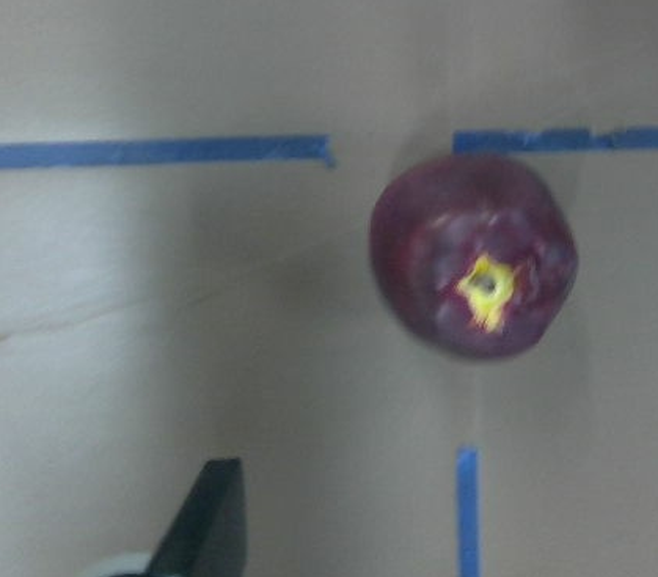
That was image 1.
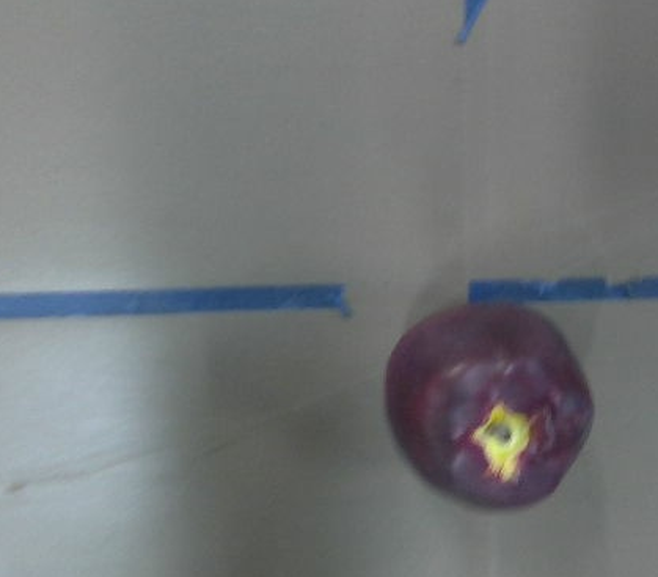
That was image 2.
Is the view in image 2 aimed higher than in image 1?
Yes

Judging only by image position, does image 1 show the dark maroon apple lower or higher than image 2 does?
Higher

